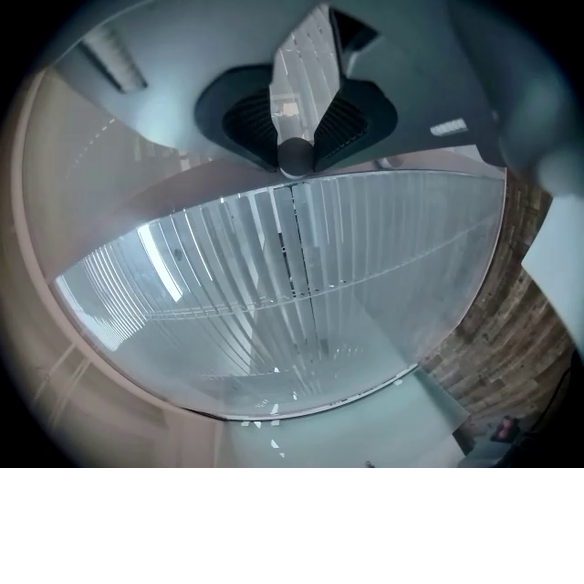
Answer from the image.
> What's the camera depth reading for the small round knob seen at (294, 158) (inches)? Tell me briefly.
Approximately 3.7 inches.
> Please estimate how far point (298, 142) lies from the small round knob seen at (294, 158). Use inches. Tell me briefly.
About 0.6 inches apart.
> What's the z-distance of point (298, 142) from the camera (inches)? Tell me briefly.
About 3.6 inches from the camera.
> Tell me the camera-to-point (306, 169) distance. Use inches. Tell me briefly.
Somewhere near 3.7 inches.
